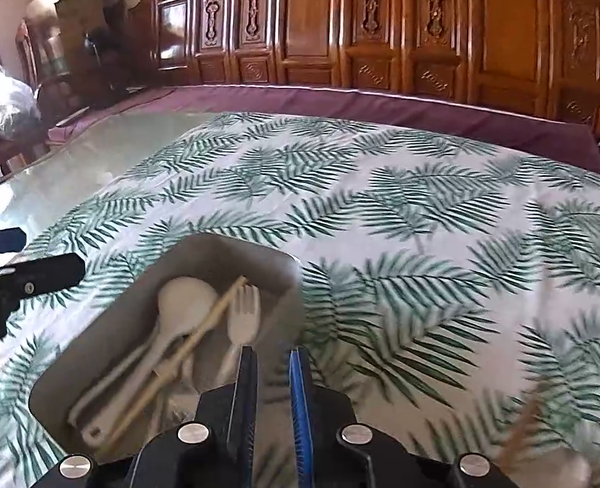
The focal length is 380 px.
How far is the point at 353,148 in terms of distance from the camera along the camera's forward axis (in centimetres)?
55.9

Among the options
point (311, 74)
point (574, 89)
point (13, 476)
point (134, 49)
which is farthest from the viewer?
point (134, 49)

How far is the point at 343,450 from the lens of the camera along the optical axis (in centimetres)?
7.0

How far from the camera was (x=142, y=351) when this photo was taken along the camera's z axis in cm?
27.8

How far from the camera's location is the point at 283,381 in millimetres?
261

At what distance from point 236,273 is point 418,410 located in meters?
0.19

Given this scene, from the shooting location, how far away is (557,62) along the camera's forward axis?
0.86 metres

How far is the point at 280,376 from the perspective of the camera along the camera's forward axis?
265 millimetres

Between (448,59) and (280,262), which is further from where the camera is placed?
(448,59)

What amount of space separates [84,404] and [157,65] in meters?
1.82

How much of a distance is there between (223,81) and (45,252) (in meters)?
1.28

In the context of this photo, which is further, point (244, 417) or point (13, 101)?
point (13, 101)

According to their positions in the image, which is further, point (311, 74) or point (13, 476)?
point (311, 74)

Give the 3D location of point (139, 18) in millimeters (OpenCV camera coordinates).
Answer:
(-795, -1176, 1584)

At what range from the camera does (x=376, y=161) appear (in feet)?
1.71

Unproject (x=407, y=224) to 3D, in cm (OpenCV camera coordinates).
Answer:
(11.6, -2.1, 39.8)

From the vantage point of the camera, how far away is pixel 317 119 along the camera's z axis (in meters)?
0.67

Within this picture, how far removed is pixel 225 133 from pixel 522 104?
91.5 cm

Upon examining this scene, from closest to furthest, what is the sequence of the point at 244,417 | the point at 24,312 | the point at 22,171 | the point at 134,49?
the point at 244,417
the point at 24,312
the point at 22,171
the point at 134,49

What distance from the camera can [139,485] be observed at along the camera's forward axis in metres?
0.05

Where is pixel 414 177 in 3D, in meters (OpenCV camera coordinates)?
(0.150, -0.088, 0.480)

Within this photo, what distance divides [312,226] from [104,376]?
10.03 inches

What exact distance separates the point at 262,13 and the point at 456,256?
1.35 meters
